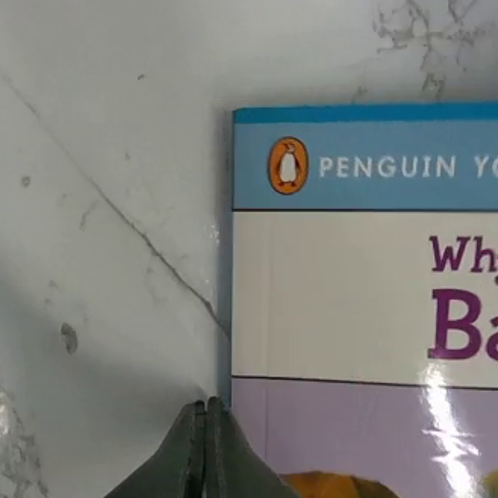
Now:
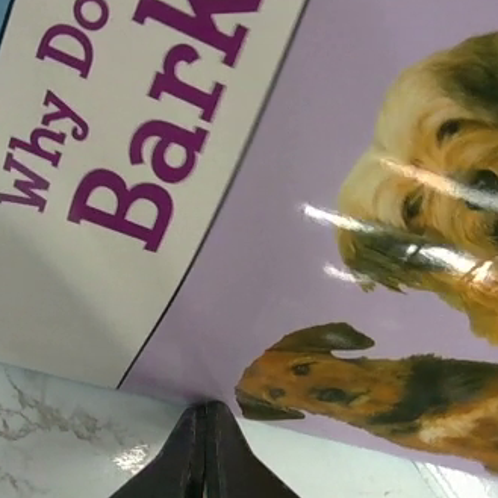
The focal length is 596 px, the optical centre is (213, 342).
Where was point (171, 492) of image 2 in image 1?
on the gripper
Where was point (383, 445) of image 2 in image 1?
out of view
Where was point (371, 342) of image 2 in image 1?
out of view
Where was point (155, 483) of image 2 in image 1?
on the gripper
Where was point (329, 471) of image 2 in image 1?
out of view
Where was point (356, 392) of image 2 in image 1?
out of view
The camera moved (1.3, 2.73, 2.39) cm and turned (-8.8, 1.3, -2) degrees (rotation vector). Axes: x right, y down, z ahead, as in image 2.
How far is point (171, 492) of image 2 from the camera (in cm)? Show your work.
Same point in image 1: it moves with the camera, so can't triangulate
Estimated depth ≈ 8.9 cm
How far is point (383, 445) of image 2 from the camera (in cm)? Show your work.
Same point in image 1: out of view, so can't triangulate
Estimated depth ≈ 16.0 cm
